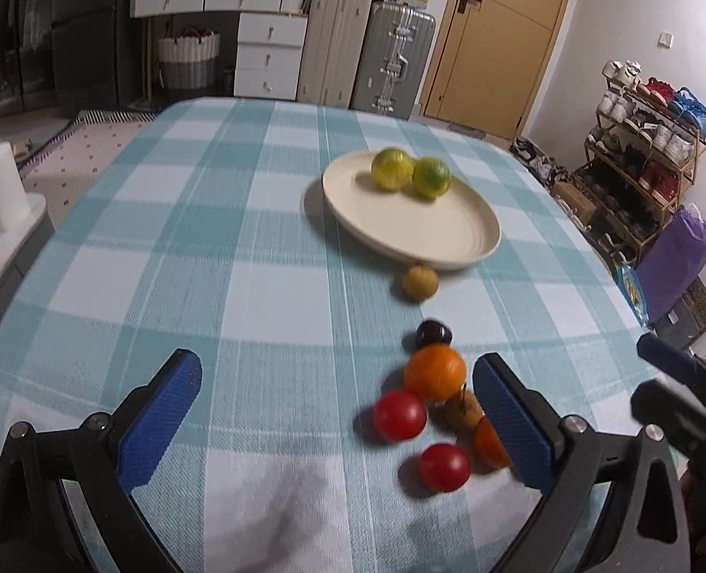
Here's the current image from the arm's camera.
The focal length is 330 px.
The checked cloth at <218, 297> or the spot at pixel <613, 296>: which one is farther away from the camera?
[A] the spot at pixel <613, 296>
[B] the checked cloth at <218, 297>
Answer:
[A] the spot at pixel <613, 296>
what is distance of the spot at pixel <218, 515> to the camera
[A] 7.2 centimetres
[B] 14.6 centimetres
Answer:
[B] 14.6 centimetres
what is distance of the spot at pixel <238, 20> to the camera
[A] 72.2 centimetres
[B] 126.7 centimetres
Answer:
[B] 126.7 centimetres
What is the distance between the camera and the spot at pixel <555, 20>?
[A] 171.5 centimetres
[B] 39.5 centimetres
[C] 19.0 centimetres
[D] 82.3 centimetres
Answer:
[A] 171.5 centimetres
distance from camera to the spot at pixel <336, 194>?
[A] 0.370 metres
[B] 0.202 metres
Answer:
[A] 0.370 metres
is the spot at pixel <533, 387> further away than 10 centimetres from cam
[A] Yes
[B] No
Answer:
[A] Yes
